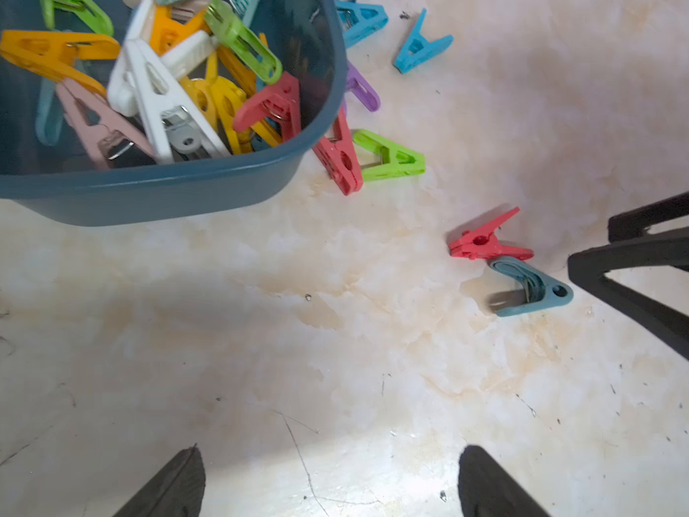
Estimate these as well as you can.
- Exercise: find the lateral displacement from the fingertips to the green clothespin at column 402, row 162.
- 0.050 meters to the right
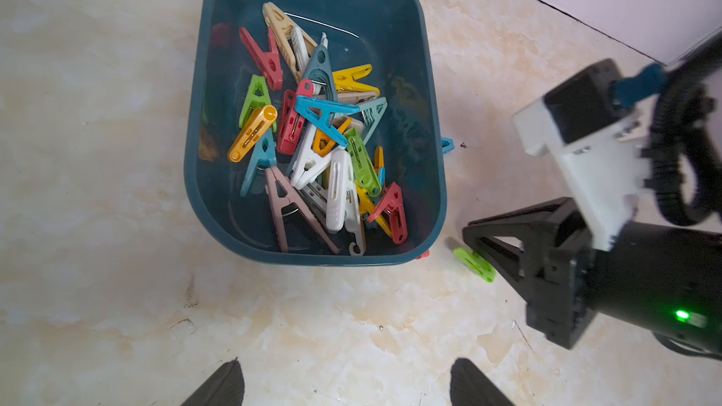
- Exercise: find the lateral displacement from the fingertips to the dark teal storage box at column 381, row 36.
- 0.040 meters to the right
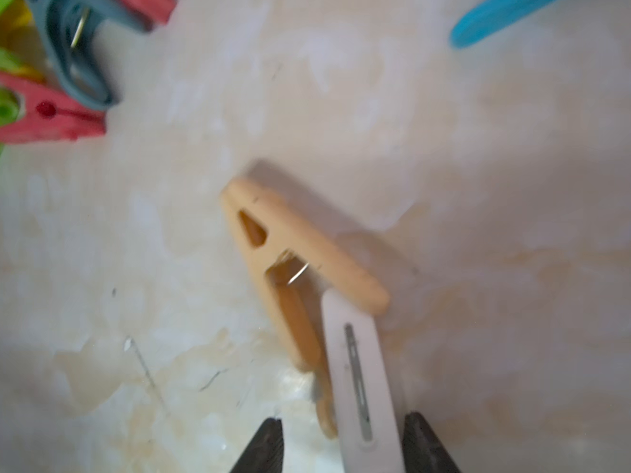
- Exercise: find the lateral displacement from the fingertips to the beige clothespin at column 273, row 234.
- 0.023 meters to the left
